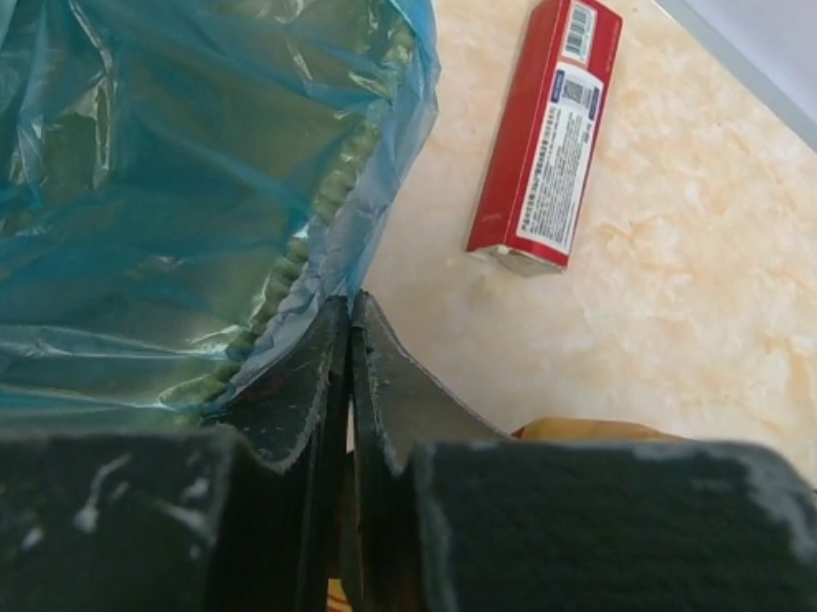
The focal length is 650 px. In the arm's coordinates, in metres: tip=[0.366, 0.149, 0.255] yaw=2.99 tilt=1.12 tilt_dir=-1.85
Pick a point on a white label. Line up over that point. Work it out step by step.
White label: at (550, 208)
Going straight down, the gripper lands at: (250, 346)
Offset right in the picture ≈ 0.166 m
Offset up in the picture ≈ 0.080 m
Picture right, in the arm's axes = (cos(yaw), sin(yaw)) = (cos(2.99), sin(2.99)) = (-0.989, 0.151)
Picture up, in the arm's axes = (-sin(yaw), cos(yaw)) = (-0.151, -0.989)
Move = offset right * picture right + offset up * picture up = 0.166 * (-0.989, 0.151) + 0.080 * (-0.151, -0.989) = (-0.176, -0.054) m
New position = tip + move = (0.366, 0.149) + (-0.176, -0.054) = (0.190, 0.095) m
Length of the move = sqrt((-0.176)^2 + (-0.054)^2) = 0.184 m
Already lined up (within 0.02 m)? 0.184 >= 0.02, so no
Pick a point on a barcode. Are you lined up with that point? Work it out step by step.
Barcode: at (583, 17)
Going straight down, the gripper lands at: (250, 346)
Offset right in the picture ≈ 0.199 m
Offset up in the picture ≈ 0.212 m
Picture right, in the arm's axes = (cos(yaw), sin(yaw)) = (cos(2.99), sin(2.99)) = (-0.989, 0.151)
Picture up, in the arm's axes = (-sin(yaw), cos(yaw)) = (-0.151, -0.989)
Move = offset right * picture right + offset up * picture up = 0.199 * (-0.989, 0.151) + 0.212 * (-0.151, -0.989) = (-0.229, -0.180) m
New position = tip + move = (0.366, 0.149) + (-0.229, -0.180) = (0.137, -0.031) m
Length of the move = sqrt((-0.229)^2 + (-0.180)^2) = 0.291 m
Lined up (within 0.02 m)? 0.291 >= 0.02, so no
